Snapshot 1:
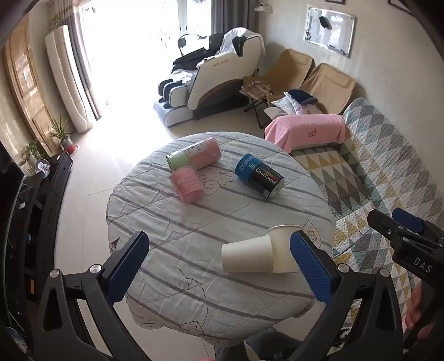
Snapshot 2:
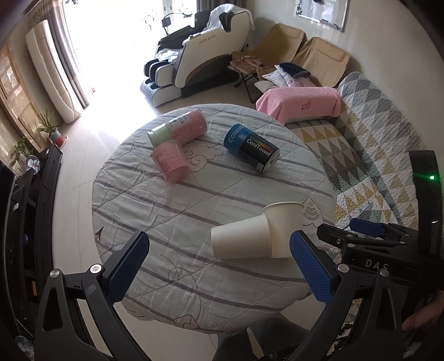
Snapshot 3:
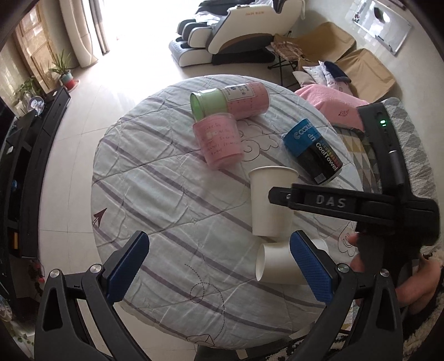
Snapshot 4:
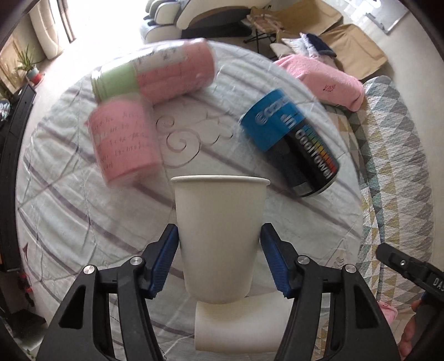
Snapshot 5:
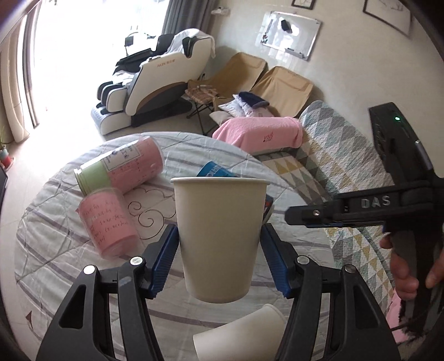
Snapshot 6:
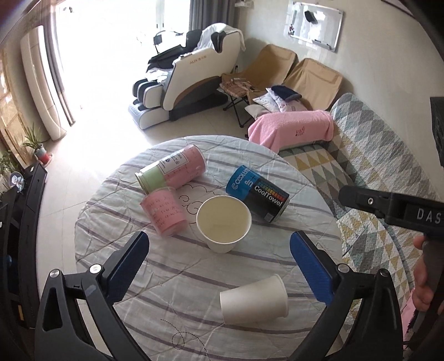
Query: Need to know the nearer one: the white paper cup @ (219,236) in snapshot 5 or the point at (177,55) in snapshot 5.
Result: white paper cup @ (219,236) in snapshot 5
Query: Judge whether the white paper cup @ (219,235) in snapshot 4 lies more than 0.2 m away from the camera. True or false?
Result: false
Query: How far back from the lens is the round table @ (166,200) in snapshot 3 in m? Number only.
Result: 0.244
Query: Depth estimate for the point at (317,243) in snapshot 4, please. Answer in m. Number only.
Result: 0.184
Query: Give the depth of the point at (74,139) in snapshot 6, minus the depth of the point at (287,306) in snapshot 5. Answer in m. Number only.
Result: 1.366
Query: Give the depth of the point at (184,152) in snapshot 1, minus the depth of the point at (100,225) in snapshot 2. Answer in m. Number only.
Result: 0.112
